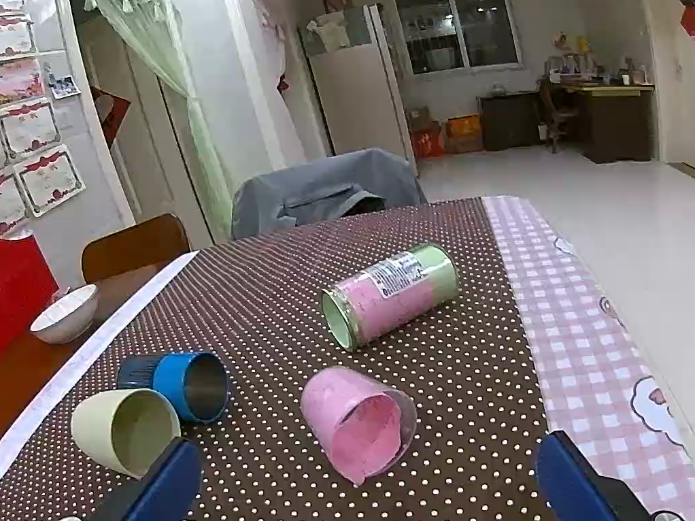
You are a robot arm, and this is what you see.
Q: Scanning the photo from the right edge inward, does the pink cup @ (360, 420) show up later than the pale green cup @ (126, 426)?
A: No.
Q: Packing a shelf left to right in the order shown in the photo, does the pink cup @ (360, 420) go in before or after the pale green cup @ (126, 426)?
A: After.
